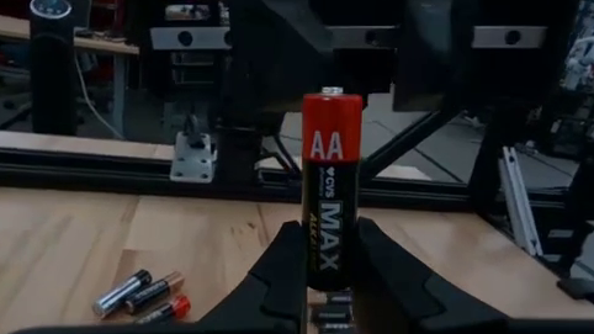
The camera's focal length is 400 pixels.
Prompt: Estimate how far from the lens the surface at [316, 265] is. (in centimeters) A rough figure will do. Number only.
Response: 10

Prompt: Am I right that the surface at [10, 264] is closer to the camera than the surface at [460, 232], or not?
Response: Yep.

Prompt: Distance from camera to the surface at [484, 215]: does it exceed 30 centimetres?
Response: Yep.

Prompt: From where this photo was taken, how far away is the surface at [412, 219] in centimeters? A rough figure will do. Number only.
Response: 53

